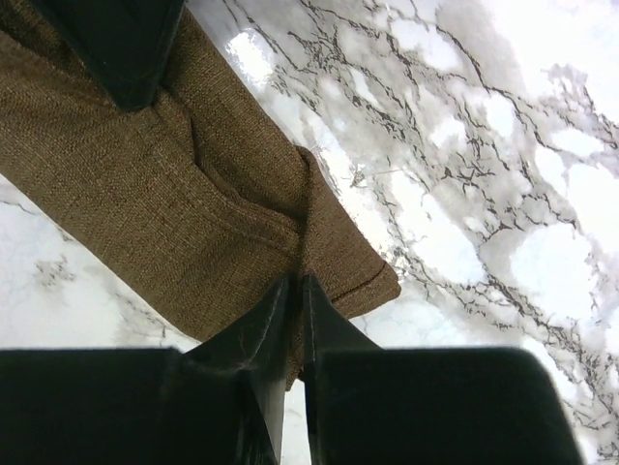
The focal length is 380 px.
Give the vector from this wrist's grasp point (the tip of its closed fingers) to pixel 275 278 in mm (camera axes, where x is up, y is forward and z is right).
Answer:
(3, -2, -8)

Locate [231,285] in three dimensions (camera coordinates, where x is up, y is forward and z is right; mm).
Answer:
(-19, 143, -30)

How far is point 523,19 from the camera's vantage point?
165 mm

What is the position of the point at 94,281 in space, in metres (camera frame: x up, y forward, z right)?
(-0.021, 0.169, -0.098)

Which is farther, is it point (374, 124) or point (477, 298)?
point (477, 298)

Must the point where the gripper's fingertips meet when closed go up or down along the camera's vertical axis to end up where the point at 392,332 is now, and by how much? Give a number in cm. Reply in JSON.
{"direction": "down", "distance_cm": 3.1}

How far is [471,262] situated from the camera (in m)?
0.192

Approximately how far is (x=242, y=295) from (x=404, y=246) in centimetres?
8.4

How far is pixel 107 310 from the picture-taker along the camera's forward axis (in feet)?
0.570

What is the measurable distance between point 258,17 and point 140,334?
5.88 inches

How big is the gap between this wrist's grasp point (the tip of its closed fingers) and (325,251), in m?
0.017

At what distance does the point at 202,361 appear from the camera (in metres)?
0.071

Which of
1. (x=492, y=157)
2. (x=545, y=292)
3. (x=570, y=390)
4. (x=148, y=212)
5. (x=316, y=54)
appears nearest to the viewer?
(x=570, y=390)

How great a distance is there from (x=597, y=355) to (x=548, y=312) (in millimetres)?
47

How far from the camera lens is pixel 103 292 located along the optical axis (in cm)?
17.1

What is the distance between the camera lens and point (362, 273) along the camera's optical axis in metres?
0.162

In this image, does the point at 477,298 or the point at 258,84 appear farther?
the point at 477,298

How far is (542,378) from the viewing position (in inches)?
1.27

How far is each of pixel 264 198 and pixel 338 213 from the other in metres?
0.030

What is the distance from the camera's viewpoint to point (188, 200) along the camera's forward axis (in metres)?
0.133

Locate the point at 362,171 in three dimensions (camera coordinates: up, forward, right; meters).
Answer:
(0.028, 0.173, 0.023)

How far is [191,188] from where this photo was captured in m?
0.134

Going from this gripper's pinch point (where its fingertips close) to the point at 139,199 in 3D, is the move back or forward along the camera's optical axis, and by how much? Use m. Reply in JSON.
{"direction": "back", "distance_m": 0.019}

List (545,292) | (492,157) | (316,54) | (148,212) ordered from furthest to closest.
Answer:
(545,292) → (492,157) → (316,54) → (148,212)

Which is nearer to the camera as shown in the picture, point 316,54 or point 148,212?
point 148,212

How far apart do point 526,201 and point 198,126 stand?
0.519 ft

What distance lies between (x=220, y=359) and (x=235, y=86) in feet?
0.364
